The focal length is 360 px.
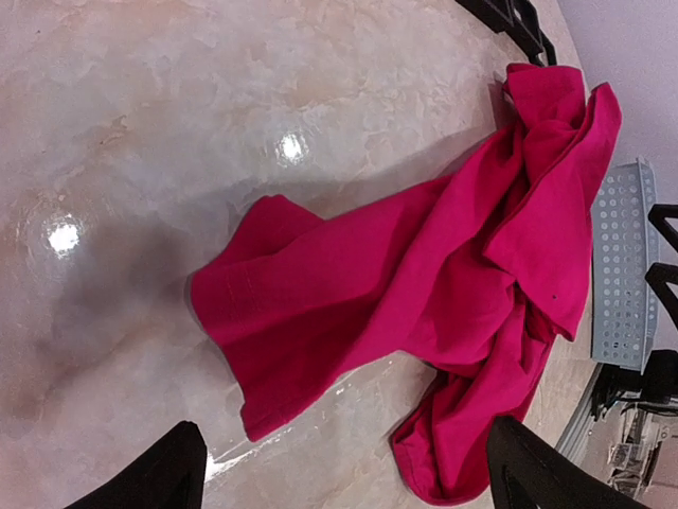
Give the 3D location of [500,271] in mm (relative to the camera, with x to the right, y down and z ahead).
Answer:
(97, 12, 206)

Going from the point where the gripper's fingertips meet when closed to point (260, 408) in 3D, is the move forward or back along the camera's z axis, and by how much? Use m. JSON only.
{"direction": "forward", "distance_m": 0.026}

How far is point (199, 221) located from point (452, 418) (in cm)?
16.5

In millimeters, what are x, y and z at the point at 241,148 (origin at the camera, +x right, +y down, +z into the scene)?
(-40, -42, 146)

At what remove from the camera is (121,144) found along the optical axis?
0.117m

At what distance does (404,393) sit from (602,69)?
27.03 inches

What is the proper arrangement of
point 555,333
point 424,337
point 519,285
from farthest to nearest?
1. point 555,333
2. point 519,285
3. point 424,337

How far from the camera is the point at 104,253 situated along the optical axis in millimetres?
114

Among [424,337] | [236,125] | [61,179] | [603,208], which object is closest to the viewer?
[61,179]

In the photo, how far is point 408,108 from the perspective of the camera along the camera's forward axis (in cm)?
20.6

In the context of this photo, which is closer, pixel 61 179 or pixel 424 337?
pixel 61 179

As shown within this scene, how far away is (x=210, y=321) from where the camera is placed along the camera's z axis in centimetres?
12.2

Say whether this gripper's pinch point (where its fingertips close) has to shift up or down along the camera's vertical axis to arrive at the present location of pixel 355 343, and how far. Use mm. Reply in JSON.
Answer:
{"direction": "up", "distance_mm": 20}

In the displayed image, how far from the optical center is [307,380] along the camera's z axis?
12.5 centimetres

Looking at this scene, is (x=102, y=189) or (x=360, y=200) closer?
(x=102, y=189)

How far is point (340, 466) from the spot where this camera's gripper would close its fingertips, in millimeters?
99

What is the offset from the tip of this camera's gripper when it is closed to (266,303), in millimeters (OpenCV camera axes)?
(-25, -34, 34)

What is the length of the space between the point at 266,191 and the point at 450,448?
0.183 meters

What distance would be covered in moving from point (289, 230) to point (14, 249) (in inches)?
4.12

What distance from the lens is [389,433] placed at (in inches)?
7.59

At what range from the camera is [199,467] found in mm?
91

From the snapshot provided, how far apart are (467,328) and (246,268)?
0.377 feet

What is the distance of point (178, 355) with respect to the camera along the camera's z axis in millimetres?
129

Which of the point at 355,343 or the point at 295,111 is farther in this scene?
the point at 295,111

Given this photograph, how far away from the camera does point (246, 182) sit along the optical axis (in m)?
0.147

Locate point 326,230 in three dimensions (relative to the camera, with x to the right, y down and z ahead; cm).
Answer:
(-0.4, -0.8, 13.8)
